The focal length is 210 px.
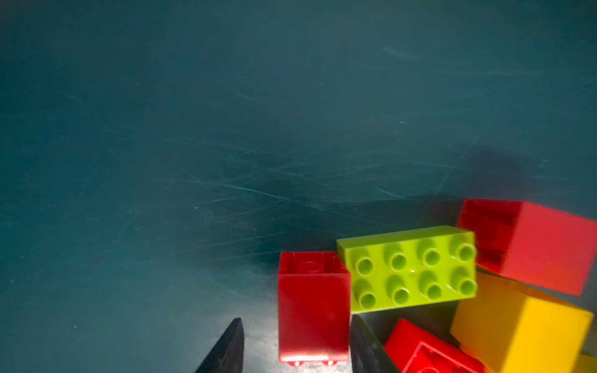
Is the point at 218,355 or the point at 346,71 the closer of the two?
the point at 218,355

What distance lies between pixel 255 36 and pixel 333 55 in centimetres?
4.1

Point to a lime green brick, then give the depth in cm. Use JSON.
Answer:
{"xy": [411, 268], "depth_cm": 10.1}

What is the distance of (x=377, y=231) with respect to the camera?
11.9 cm

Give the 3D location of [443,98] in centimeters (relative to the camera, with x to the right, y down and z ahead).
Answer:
(7.8, -4.4, 11.7)

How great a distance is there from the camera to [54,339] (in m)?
0.12

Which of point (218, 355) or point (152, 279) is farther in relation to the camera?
point (152, 279)

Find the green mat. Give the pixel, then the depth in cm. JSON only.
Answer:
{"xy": [226, 129], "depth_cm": 11.4}

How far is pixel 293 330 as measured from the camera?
0.09m

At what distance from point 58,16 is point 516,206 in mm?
236

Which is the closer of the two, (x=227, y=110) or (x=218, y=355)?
(x=218, y=355)

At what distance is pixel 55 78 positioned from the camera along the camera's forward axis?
0.11 meters

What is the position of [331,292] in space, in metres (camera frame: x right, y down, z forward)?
(0.014, 0.042, 0.087)

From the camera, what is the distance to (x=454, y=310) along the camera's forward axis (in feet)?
0.40

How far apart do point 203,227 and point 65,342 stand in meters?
0.10

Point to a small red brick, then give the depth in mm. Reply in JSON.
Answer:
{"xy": [312, 310], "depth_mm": 86}

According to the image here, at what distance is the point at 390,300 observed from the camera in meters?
0.10

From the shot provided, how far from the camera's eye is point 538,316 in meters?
0.09

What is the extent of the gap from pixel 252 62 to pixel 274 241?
90 mm

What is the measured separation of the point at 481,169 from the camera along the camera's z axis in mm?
119

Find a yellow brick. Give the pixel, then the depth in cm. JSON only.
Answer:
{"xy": [518, 330], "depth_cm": 9.1}
